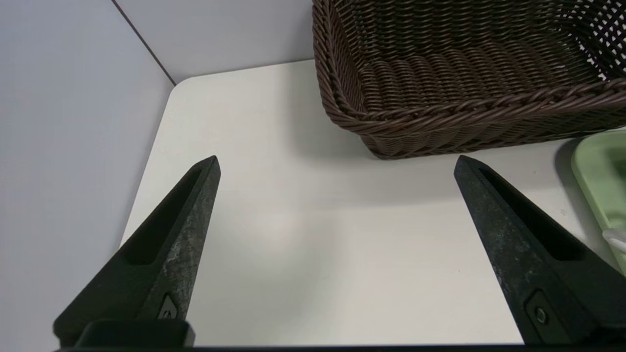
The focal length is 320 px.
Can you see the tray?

Yep

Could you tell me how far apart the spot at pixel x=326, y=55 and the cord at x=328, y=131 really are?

Cord not visible

